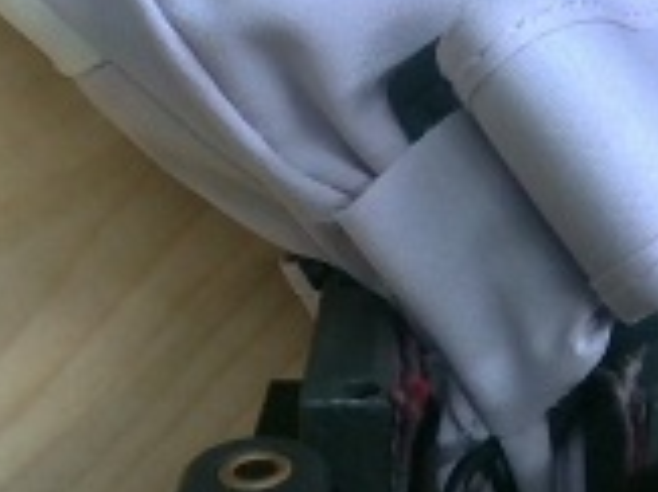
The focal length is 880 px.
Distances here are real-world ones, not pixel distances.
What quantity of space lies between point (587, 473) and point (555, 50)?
4.0cm

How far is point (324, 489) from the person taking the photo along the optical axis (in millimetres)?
69

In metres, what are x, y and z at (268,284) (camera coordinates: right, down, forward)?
(-0.010, 0.007, 0.155)

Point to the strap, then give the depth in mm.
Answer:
(643, 127), 77 mm

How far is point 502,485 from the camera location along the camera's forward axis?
8.4 centimetres

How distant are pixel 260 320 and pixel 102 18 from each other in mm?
70

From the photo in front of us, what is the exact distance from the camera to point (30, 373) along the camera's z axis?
0.455ft

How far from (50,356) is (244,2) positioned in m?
0.078

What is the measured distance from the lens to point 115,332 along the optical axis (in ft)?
0.475

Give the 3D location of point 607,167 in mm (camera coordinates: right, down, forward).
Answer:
(24, -7, 75)

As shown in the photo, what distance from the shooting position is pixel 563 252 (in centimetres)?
8.2

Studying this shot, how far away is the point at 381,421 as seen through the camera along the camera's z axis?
0.249 ft

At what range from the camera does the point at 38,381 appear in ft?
0.454

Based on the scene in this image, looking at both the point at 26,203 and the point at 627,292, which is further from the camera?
the point at 26,203

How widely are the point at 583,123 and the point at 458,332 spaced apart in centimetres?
2.3

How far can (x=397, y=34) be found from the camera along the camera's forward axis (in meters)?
0.089

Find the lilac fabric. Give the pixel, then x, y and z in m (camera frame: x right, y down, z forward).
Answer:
(494, 409), at (0.016, 0.016, 0.083)

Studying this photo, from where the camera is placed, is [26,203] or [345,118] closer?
[345,118]
